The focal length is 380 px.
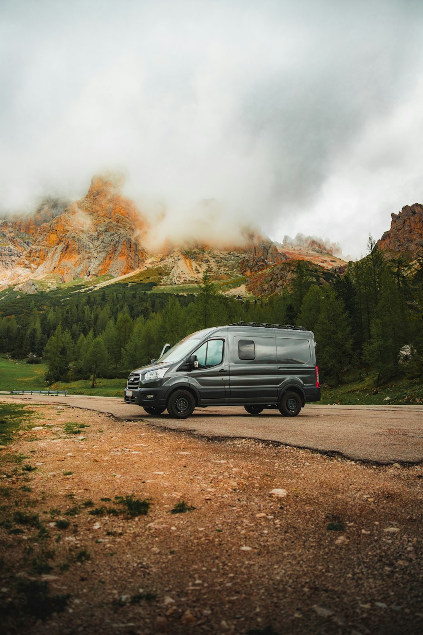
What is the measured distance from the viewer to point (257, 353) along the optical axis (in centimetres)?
1322

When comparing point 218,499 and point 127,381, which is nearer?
point 218,499

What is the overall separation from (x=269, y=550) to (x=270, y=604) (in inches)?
29.4

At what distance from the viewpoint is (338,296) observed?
187ft

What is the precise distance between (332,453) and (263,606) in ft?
14.8

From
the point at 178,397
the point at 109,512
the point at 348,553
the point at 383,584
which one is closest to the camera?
the point at 383,584

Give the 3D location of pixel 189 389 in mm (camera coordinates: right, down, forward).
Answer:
(-712, 2300, 12305)

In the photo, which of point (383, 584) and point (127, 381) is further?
point (127, 381)

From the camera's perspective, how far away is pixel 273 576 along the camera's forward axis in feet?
8.71

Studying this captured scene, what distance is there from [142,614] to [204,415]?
37.3 feet

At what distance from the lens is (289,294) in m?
69.6

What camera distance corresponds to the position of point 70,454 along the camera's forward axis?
255 inches

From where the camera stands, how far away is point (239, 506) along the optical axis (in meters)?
4.02

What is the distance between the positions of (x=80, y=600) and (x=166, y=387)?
9.73m

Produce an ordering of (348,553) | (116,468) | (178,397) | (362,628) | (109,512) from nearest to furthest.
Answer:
1. (362,628)
2. (348,553)
3. (109,512)
4. (116,468)
5. (178,397)

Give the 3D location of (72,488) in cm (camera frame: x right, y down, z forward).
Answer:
(-165, 202, 455)

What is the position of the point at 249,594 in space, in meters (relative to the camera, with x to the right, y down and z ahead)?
(0.24, 1.76, 2.44)

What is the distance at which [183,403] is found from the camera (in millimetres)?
12227

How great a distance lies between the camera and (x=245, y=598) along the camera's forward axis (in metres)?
2.38

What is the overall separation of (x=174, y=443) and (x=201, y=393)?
4781 mm

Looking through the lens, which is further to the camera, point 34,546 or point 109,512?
point 109,512

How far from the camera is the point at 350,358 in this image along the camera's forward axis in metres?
49.3

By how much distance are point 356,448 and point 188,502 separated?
3.86 meters
